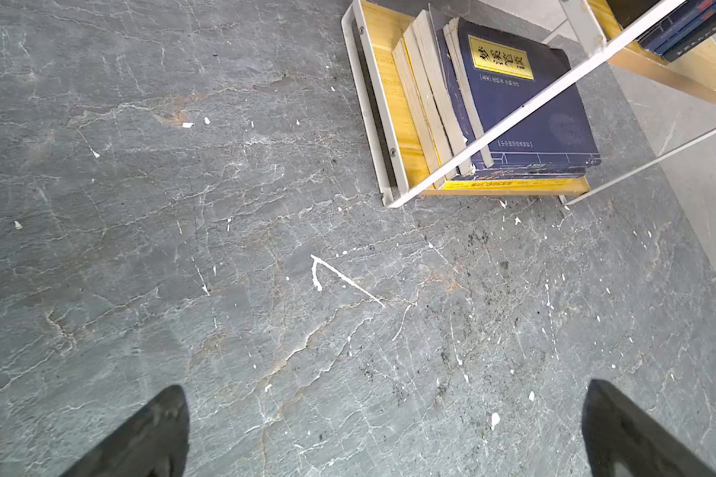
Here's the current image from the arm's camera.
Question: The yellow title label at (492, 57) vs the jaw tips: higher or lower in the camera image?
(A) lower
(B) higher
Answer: (B) higher

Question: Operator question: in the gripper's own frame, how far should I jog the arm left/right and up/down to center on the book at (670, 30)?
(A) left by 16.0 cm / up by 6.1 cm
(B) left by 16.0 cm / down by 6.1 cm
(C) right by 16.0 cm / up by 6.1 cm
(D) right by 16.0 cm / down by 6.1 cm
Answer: (C) right by 16.0 cm / up by 6.1 cm

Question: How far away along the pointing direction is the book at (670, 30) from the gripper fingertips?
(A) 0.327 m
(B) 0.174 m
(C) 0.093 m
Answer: (B) 0.174 m

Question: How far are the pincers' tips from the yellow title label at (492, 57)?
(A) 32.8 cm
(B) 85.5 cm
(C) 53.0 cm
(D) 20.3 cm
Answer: (A) 32.8 cm

